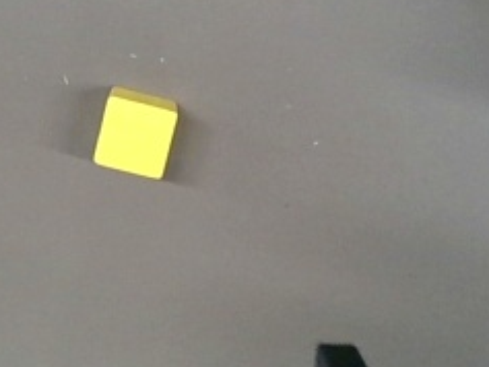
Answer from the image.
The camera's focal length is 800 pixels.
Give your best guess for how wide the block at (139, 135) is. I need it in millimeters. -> Around 51 mm.
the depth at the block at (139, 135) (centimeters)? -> Around 55.4 cm.
